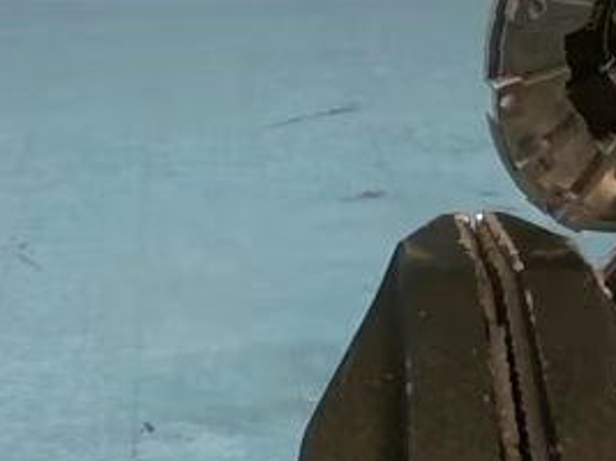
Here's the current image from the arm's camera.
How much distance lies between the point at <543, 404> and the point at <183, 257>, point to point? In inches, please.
Roughly 7.7 in
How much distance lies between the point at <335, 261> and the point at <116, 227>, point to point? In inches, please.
Roughly 2.7 in
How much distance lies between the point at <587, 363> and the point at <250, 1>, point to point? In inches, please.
Roughly 15.9 in
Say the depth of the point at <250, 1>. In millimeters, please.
Roughly 453 mm
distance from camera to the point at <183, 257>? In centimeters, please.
Roughly 25.9 cm
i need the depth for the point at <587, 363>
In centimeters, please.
Roughly 7.2 cm
